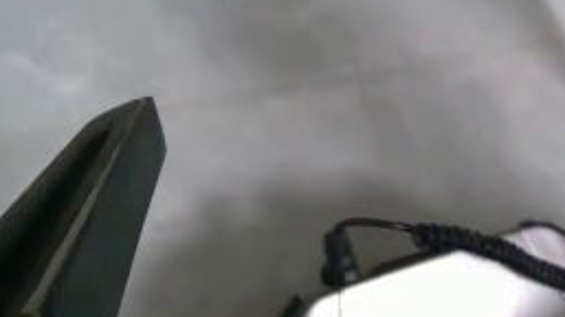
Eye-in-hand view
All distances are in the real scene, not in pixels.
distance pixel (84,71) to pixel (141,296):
25 centimeters
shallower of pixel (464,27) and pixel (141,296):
pixel (141,296)
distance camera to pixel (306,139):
84 centimeters
